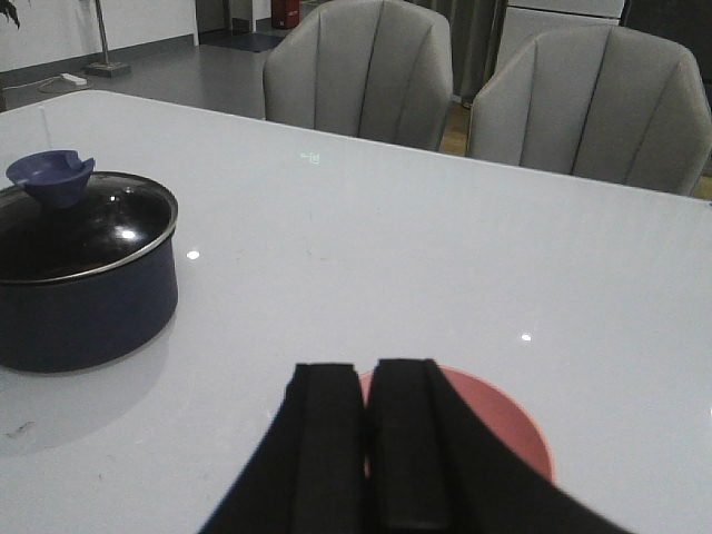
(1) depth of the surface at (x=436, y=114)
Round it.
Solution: Roughly 50 in from the viewpoint.
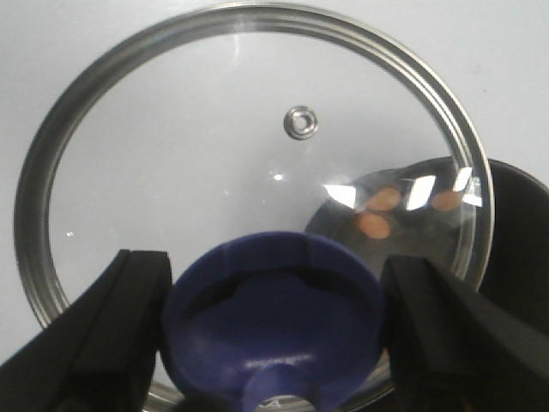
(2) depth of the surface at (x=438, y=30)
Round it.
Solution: Roughly 13 in from the viewpoint.
